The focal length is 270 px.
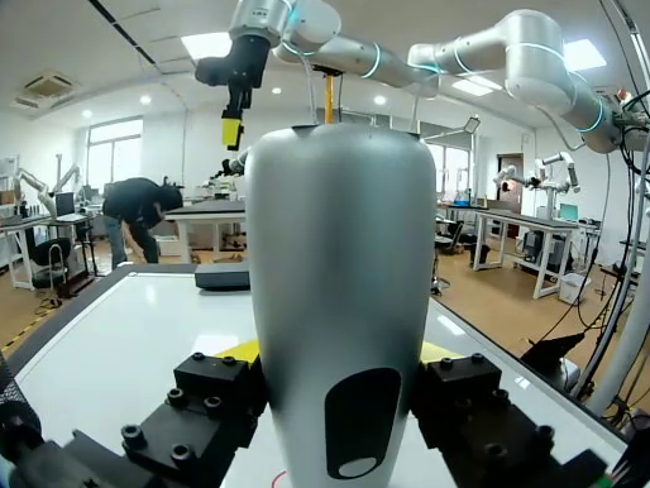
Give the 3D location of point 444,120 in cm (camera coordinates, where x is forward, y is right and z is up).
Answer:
(499.9, 258.5, 272.4)

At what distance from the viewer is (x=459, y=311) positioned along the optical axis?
1.943 meters

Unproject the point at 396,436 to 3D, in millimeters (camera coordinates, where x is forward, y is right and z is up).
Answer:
(84, 27, -77)

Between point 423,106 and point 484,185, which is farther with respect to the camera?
point 484,185

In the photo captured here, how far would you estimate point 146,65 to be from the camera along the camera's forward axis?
229.8 cm

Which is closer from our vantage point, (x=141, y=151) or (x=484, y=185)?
(x=141, y=151)

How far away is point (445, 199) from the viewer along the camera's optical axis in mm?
4118

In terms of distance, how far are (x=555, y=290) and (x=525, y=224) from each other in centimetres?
91.3

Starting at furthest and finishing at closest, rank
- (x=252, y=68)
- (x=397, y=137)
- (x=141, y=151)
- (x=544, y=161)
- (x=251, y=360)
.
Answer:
(x=141, y=151) → (x=544, y=161) → (x=252, y=68) → (x=251, y=360) → (x=397, y=137)

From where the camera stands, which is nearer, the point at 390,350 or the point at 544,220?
the point at 390,350

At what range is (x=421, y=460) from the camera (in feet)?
0.437

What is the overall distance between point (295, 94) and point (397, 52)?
2088 mm

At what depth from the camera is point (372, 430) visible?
0.075m

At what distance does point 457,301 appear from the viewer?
212.9 cm

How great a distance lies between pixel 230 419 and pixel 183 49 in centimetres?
363.5

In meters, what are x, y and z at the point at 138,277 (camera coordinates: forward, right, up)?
(0.457, -0.391, -0.069)

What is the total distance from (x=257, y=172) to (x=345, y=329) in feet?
0.160

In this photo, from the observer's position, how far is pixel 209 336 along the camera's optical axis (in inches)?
11.40

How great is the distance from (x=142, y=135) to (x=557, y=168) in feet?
26.213

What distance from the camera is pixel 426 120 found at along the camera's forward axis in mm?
5195

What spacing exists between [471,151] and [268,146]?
6.430 m

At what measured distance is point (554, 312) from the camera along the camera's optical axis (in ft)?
5.531

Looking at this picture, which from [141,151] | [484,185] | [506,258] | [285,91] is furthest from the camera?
[484,185]
